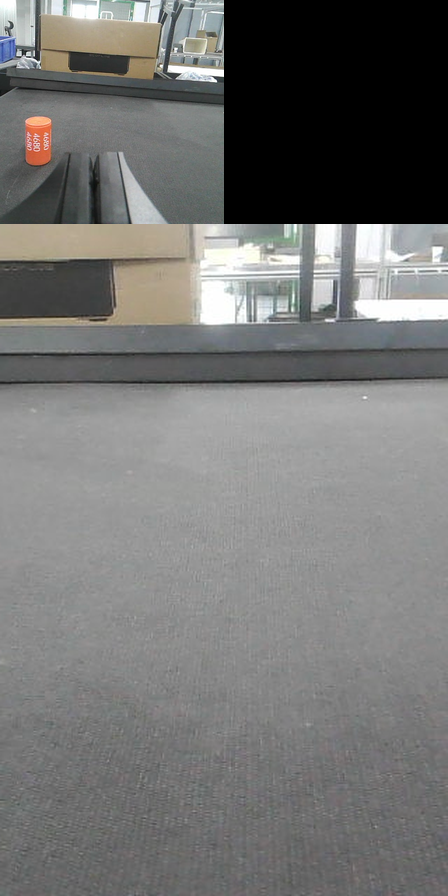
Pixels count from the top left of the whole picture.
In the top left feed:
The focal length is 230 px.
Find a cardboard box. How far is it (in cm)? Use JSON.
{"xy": [99, 44], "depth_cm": 88.6}
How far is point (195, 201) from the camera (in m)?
0.354
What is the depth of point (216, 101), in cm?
90.6
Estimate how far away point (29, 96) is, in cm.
83.5
